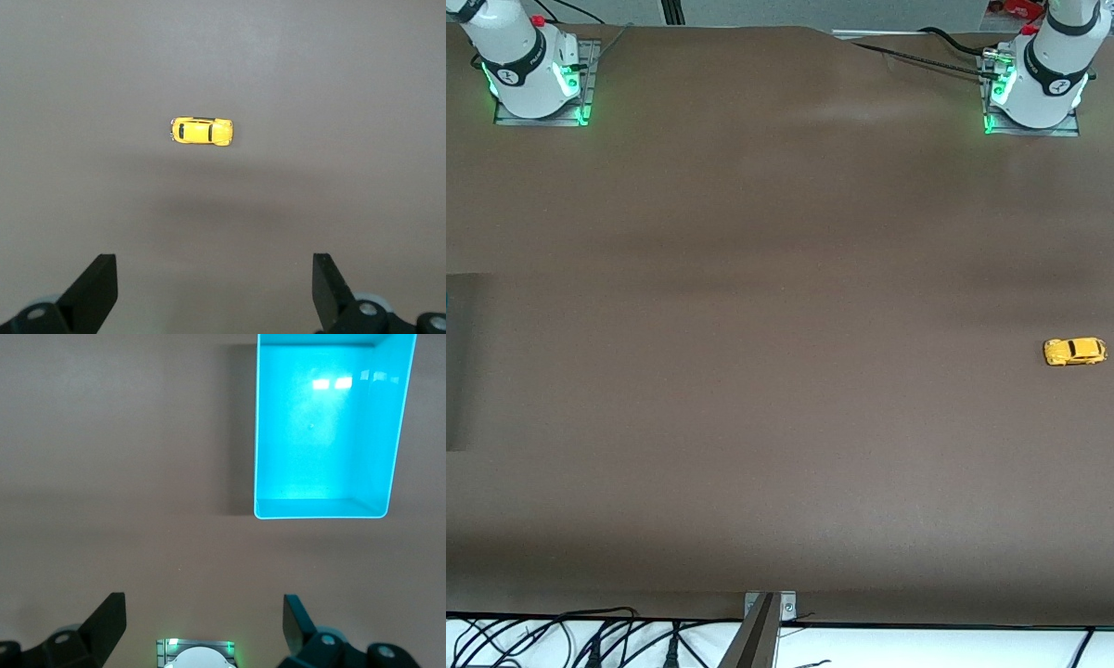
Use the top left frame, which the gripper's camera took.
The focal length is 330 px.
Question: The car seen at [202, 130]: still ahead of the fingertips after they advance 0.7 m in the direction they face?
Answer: No

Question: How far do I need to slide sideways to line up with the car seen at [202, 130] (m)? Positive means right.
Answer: -0.049

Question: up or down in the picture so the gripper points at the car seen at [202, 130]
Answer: up

